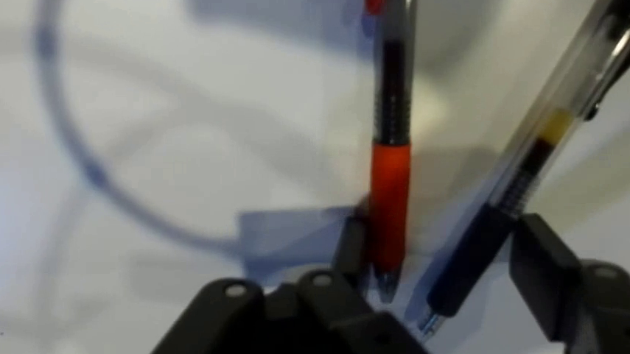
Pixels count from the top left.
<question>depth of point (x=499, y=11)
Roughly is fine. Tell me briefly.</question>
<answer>Close to 138 mm.</answer>
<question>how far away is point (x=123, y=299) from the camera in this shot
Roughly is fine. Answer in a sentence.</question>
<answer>Its depth is about 169 mm.</answer>
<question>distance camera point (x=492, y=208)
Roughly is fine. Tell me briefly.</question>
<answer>Somewhere near 156 mm.</answer>
